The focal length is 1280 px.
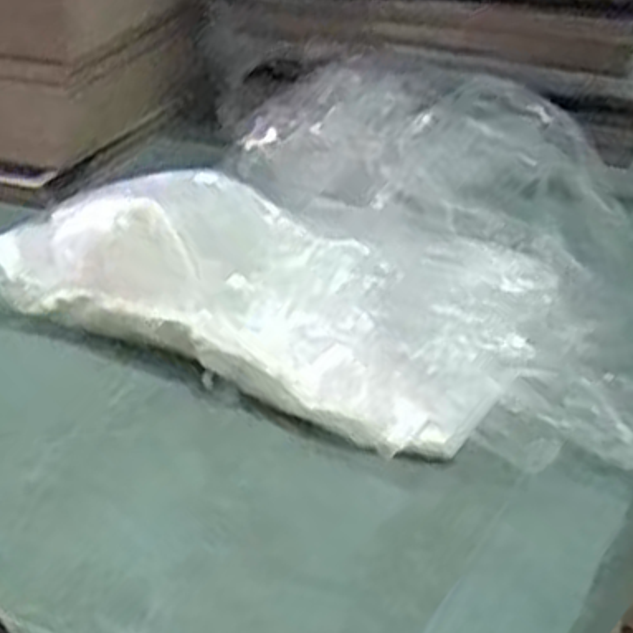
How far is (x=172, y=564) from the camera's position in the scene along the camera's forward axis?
71.8 centimetres

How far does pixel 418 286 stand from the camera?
0.831 m

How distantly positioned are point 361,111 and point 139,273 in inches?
8.21

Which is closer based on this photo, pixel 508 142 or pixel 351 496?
pixel 351 496

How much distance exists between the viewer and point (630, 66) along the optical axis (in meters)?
1.072

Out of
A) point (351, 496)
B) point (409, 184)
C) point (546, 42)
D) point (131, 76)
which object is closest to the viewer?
point (351, 496)

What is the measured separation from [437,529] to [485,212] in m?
0.248

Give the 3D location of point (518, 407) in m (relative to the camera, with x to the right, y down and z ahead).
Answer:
(0.119, 0.054, 0.774)

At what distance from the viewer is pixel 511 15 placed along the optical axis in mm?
1092

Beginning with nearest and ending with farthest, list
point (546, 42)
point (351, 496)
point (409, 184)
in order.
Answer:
1. point (351, 496)
2. point (409, 184)
3. point (546, 42)

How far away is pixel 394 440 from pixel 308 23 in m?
0.500

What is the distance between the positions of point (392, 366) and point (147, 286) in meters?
0.194

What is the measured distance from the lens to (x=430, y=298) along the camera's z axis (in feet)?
2.709

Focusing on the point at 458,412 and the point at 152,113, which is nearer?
the point at 458,412

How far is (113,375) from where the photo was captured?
88.4 centimetres

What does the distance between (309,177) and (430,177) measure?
143mm

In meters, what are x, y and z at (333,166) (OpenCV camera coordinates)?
(0.012, -0.114, 0.967)

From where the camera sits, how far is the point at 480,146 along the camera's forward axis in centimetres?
88.8

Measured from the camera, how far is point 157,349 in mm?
879

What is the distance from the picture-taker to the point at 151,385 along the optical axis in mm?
866

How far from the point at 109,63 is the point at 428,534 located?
0.632 meters

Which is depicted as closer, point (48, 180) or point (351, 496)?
point (351, 496)

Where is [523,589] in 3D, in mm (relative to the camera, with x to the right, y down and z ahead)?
(110, 146, 703)
